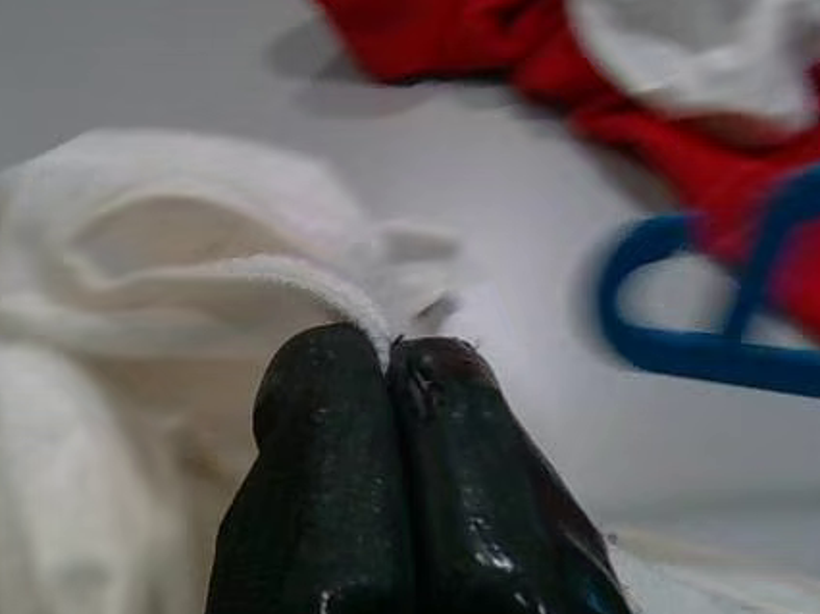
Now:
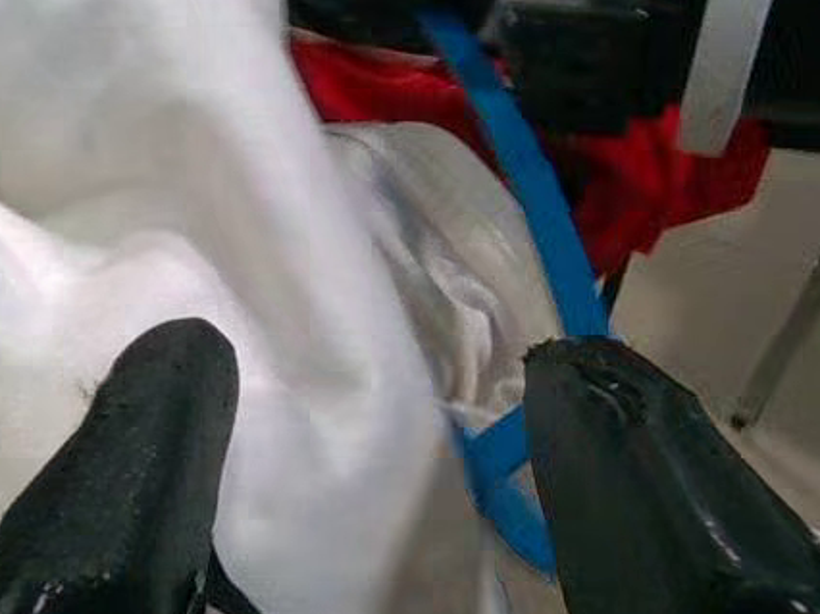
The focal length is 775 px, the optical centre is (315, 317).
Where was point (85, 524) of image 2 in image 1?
on the gripper
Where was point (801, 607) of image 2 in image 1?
on the gripper
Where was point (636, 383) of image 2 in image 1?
on the gripper
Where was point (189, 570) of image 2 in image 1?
on the gripper
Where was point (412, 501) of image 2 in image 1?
out of view
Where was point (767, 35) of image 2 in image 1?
out of view
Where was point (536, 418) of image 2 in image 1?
on the gripper
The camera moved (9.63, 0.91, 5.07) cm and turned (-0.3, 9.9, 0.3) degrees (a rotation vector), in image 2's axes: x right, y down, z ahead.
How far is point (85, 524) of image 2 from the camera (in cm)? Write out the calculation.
Match in image 1: it moves with the camera, so can't triangulate
Estimated depth ~ 6.3 cm
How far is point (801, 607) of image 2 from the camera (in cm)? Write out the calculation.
Match in image 1: it moves with the camera, so can't triangulate
Estimated depth ~ 5.7 cm
